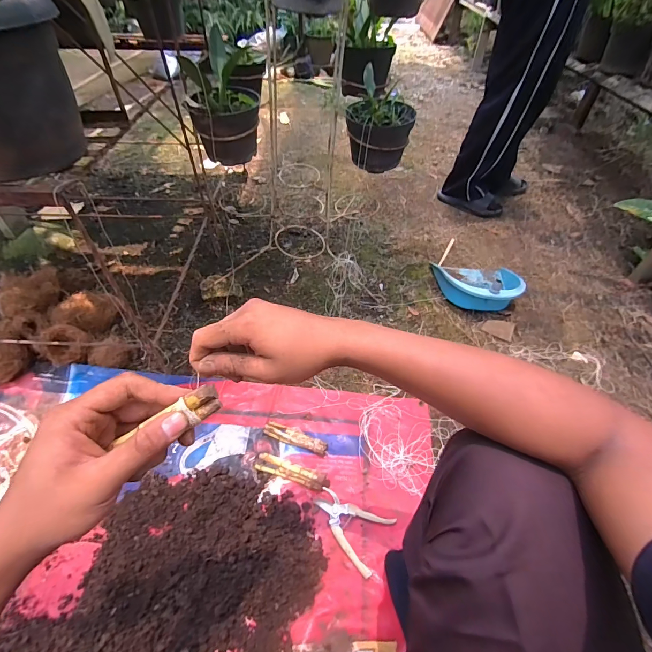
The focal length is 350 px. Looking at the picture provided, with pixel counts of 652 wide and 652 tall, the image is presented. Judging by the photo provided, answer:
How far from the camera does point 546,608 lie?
26.9 centimetres

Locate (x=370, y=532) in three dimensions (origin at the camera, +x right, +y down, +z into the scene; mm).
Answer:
(85, 397, 675)

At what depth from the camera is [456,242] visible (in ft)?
4.30

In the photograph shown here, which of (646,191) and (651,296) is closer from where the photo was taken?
(651,296)

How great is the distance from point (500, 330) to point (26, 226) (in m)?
1.52

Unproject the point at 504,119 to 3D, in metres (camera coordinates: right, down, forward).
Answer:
(0.623, -0.722, 1.224)

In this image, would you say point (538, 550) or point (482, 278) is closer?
point (538, 550)

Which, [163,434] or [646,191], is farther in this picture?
[646,191]

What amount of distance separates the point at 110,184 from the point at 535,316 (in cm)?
171.4

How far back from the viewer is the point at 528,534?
0.28m

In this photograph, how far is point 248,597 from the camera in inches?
22.93

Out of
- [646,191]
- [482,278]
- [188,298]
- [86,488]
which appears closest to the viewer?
[86,488]

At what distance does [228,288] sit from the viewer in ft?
3.40

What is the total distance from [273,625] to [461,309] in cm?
89.6

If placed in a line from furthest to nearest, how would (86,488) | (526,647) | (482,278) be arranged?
1. (482,278)
2. (526,647)
3. (86,488)

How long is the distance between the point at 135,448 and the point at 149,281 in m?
0.98

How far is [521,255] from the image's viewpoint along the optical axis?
1.30 metres

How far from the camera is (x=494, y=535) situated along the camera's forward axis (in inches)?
11.24

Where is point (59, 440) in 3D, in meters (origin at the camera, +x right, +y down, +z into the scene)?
(-0.170, 0.073, 0.224)

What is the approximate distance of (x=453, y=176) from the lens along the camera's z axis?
1.45 meters

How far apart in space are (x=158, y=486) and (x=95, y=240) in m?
0.94

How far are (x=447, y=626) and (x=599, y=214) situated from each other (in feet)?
5.72

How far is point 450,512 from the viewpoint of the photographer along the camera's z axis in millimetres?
317
